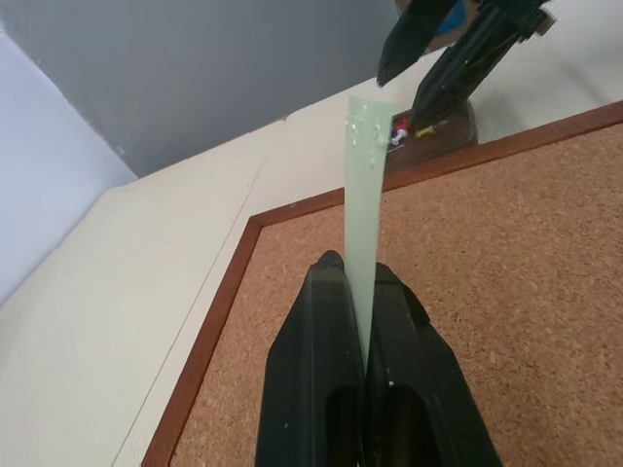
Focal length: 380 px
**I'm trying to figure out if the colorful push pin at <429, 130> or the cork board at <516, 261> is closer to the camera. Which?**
cork board

